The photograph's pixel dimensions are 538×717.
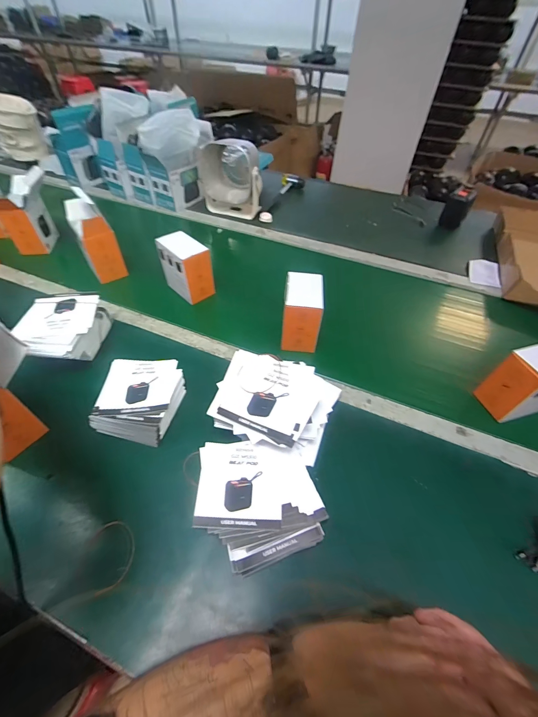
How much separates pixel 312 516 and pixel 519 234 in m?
1.199

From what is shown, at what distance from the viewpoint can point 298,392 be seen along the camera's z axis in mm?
417

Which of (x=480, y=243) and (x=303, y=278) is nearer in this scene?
(x=303, y=278)

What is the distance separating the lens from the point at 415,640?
0.273 m

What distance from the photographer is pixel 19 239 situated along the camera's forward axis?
0.739 m

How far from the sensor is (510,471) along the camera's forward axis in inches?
17.74

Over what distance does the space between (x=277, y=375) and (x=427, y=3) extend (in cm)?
222.3

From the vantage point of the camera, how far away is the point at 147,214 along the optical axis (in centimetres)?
101.9

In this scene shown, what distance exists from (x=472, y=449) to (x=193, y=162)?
38.66 inches

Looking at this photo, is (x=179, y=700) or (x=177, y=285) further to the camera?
(x=177, y=285)

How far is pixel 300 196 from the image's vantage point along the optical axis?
3.496 feet

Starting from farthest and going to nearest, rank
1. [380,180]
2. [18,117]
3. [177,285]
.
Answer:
[380,180] → [18,117] → [177,285]

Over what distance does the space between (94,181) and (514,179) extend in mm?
1816

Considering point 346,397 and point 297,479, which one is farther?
point 346,397

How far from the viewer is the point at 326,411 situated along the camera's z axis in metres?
0.470

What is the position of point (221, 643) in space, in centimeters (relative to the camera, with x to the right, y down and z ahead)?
(-4.5, 26.9, 29.1)

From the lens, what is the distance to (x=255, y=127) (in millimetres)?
1985

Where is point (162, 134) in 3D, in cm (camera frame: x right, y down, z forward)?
(-26.6, -56.2, 77.2)

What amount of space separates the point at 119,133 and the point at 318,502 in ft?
3.376

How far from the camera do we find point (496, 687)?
0.242 m

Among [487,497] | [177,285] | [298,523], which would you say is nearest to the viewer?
[298,523]

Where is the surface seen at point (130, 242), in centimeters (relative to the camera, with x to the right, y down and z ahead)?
(-47.7, -39.7, 105.7)

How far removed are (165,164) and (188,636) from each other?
0.978 metres
